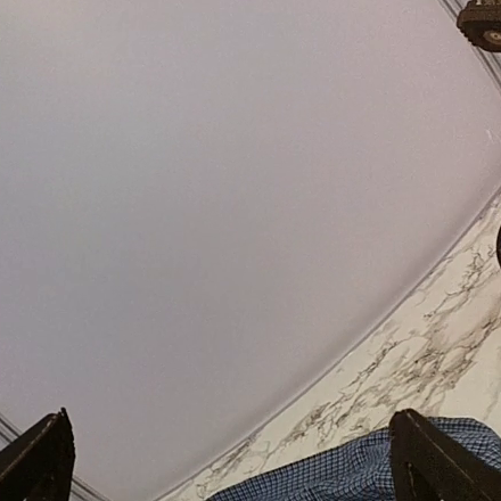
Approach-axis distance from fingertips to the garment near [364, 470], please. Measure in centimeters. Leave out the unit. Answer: 14.6
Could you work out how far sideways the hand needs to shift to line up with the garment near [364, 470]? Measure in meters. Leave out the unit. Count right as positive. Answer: +0.146
